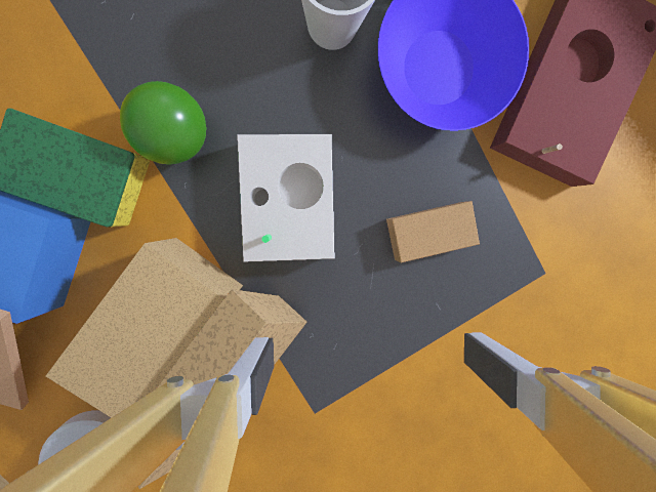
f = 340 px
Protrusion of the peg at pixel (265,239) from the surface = 2.4 cm
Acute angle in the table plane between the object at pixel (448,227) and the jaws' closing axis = 12 deg
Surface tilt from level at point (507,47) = 48 deg
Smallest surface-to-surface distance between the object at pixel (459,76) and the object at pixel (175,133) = 15.8 cm
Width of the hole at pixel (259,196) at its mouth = 1.7 cm
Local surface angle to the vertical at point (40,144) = 90 deg
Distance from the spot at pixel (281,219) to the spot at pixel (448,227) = 16.0 cm
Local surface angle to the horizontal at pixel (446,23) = 37 deg
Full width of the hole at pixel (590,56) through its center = 4.8 cm
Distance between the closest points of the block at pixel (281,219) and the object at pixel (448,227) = 5.7 cm
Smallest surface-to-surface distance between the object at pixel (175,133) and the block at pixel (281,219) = 2.8 cm
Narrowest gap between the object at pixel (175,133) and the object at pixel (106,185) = 0.4 cm
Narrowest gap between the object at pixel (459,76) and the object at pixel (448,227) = 6.7 cm
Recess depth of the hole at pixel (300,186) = 2.2 cm
